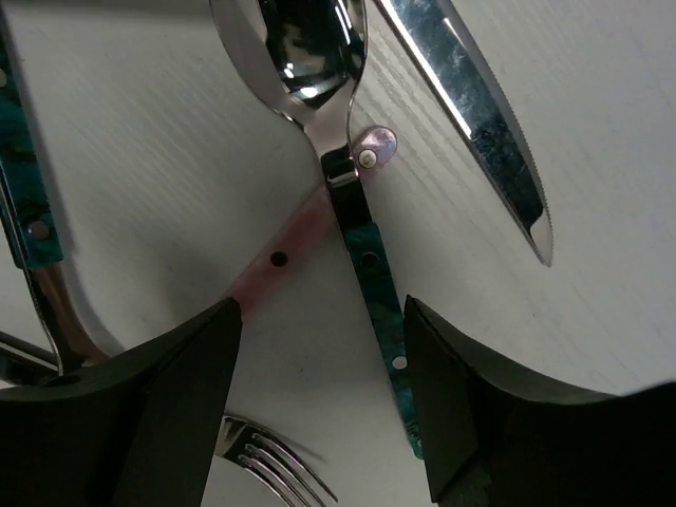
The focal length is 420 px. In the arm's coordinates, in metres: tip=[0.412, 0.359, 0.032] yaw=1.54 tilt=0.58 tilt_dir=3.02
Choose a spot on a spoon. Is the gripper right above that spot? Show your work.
Spoon: at (301, 43)
Where the gripper would land: (320, 293)
Error right in the picture ≈ -0.006 m
Error up in the picture ≈ 0.086 m
Picture right, in the arm's axes = (cos(yaw), sin(yaw)) = (cos(1.54), sin(1.54)) = (0.031, 1.000)
Picture up, in the arm's axes = (-sin(yaw), cos(yaw)) = (-1.000, 0.031)
Move = error right × picture right + error up × picture up = -0.006 × (0.031, 1.000) + 0.086 × (-1.000, 0.031) = (-0.086, -0.003) m
New position = tip + move = (0.412, 0.359) + (-0.086, -0.003) = (0.326, 0.356) m
Distance to move = √((-0.086)² + (-0.003)²) = 0.086 m
Lined up (within 0.02 m)? 0.086 ≥ 0.02, so no
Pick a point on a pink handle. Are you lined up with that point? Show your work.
Pink handle: at (286, 248)
Where the gripper would land: (320, 293)
Error right in the picture ≈ -0.012 m
Error up in the picture ≈ 0.019 m
Picture right, in the arm's axes = (cos(yaw), sin(yaw)) = (cos(1.54), sin(1.54)) = (0.031, 1.000)
Picture up, in the arm's axes = (-sin(yaw), cos(yaw)) = (-1.000, 0.031)
Move = error right × picture right + error up × picture up = -0.012 × (0.031, 1.000) + 0.019 × (-1.000, 0.031) = (-0.019, -0.011) m
New position = tip + move = (0.412, 0.359) + (-0.019, -0.011) = (0.393, 0.348) m
Distance to move = √((-0.019)² + (-0.011)²) = 0.022 m
Lined up (within 0.02 m)? 0.022 ≥ 0.02, so no
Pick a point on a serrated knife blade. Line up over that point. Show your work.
Serrated knife blade: at (475, 106)
Where the gripper would land: (320, 293)
Error right in the picture ≈ 0.053 m
Error up in the picture ≈ 0.069 m
Picture right, in the arm's axes = (cos(yaw), sin(yaw)) = (cos(1.54), sin(1.54)) = (0.031, 1.000)
Picture up, in the arm's axes = (-sin(yaw), cos(yaw)) = (-1.000, 0.031)
Move = error right × picture right + error up × picture up = 0.053 × (0.031, 1.000) + 0.069 × (-1.000, 0.031) = (-0.067, 0.055) m
New position = tip + move = (0.412, 0.359) + (-0.067, 0.055) = (0.345, 0.414) m
Distance to move = √((-0.067)² + 0.055²) = 0.087 m
Lined up to begin with (within 0.02 m)? 0.087 ≥ 0.02, so no
